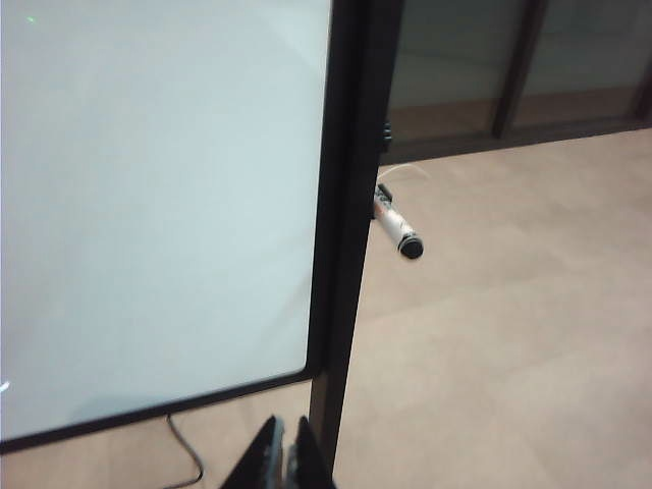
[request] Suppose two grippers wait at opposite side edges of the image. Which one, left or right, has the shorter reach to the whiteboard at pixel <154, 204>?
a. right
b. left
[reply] b
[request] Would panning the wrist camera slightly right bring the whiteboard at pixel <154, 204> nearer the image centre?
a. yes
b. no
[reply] b
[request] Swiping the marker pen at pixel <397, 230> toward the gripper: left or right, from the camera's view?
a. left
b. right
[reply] a
